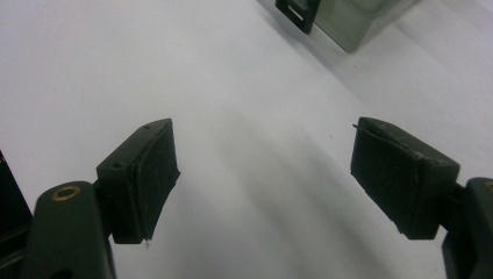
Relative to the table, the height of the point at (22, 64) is 0 centimetres.
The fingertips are 2 centimetres off the table.
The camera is 13 centimetres above the table.
